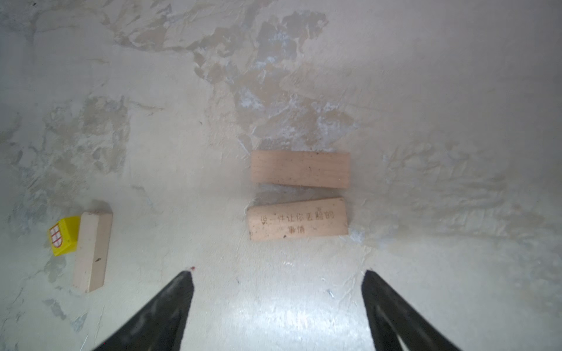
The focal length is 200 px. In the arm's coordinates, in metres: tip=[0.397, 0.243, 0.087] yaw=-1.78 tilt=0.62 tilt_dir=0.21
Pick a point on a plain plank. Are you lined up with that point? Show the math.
Plain plank: pixel (300, 169)
Where the gripper would land if it went straight down: (299, 246)
Gap right in the image: about 0.004 m
Gap up in the image: about 0.057 m
Image right, in the arm's axes = (cos(yaw), sin(yaw)) = (cos(-1.78), sin(-1.78)) = (-0.208, -0.978)
Image up, in the arm's axes = (-sin(yaw), cos(yaw)) = (0.978, -0.208)
Move = gap right * image right + gap up * image up = 0.004 * (-0.208, -0.978) + 0.057 * (0.978, -0.208) = (0.055, -0.016) m
Goal = tip + move = (0.397, 0.243) + (0.055, -0.016) = (0.452, 0.227) m
Distance to move = sqrt(0.055^2 + (-0.016)^2) = 0.057 m
Lined up (within 0.02 m)? 0.057 >= 0.02, so no
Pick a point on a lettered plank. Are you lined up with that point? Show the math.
Lettered plank: pixel (298, 219)
Where the gripper would land if it went straight down: (299, 246)
Gap right in the image: about 0.002 m
Gap up in the image: about 0.022 m
Image right, in the arm's axes = (cos(yaw), sin(yaw)) = (cos(-1.78), sin(-1.78)) = (-0.208, -0.978)
Image up, in the arm's axes = (-sin(yaw), cos(yaw)) = (0.978, -0.208)
Move = gap right * image right + gap up * image up = 0.002 * (-0.208, -0.978) + 0.022 * (0.978, -0.208) = (0.021, -0.007) m
Goal = tip + move = (0.397, 0.243) + (0.021, -0.007) = (0.418, 0.236) m
Distance to move = sqrt(0.021^2 + (-0.007)^2) = 0.022 m
Lined up (within 0.02 m)? 0.022 >= 0.02, so no
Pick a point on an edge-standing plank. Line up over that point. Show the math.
Edge-standing plank: pixel (92, 251)
Where the gripper would land if it went straight down: (299, 246)
Gap right in the image: about -0.209 m
Gap up in the image: about -0.015 m
Image right, in the arm's axes = (cos(yaw), sin(yaw)) = (cos(-1.78), sin(-1.78)) = (-0.208, -0.978)
Image up, in the arm's axes = (-sin(yaw), cos(yaw)) = (0.978, -0.208)
Move = gap right * image right + gap up * image up = -0.209 * (-0.208, -0.978) + (-0.015) * (0.978, -0.208) = (0.029, 0.208) m
Goal = tip + move = (0.397, 0.243) + (0.029, 0.208) = (0.426, 0.451) m
Distance to move = sqrt(0.029^2 + 0.208^2) = 0.210 m
Lined up before the move (within 0.02 m)? 0.210 >= 0.02, so no
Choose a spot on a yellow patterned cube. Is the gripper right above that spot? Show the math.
Yellow patterned cube: pixel (62, 235)
Where the gripper would land if it went straight down: (299, 246)
Gap right in the image: about -0.245 m
Gap up in the image: about -0.001 m
Image right, in the arm's axes = (cos(yaw), sin(yaw)) = (cos(-1.78), sin(-1.78)) = (-0.208, -0.978)
Image up, in the arm's axes = (-sin(yaw), cos(yaw)) = (0.978, -0.208)
Move = gap right * image right + gap up * image up = -0.245 * (-0.208, -0.978) + (-0.001) * (0.978, -0.208) = (0.050, 0.240) m
Goal = tip + move = (0.397, 0.243) + (0.050, 0.240) = (0.447, 0.483) m
Distance to move = sqrt(0.050^2 + 0.240^2) = 0.245 m
Lined up (within 0.02 m)? 0.245 >= 0.02, so no
